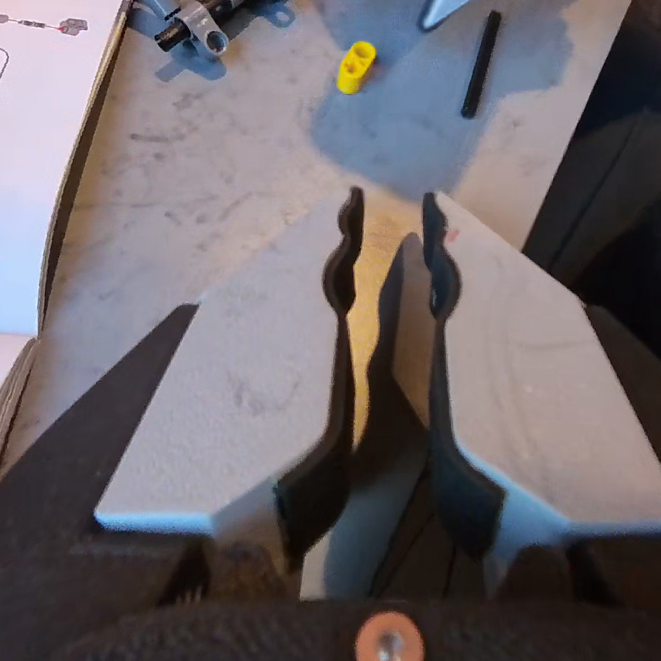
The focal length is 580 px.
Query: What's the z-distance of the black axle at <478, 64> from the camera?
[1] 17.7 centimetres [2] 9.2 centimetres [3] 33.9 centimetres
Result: [1] 17.7 centimetres
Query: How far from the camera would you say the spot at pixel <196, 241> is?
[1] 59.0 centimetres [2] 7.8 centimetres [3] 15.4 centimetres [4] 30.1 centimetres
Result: [3] 15.4 centimetres
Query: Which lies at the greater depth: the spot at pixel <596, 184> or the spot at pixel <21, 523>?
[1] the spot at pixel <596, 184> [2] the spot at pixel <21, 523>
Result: [1] the spot at pixel <596, 184>
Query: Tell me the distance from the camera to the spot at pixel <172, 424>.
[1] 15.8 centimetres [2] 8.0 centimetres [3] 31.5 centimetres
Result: [2] 8.0 centimetres
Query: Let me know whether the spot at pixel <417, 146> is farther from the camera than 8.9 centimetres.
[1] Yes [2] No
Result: [1] Yes
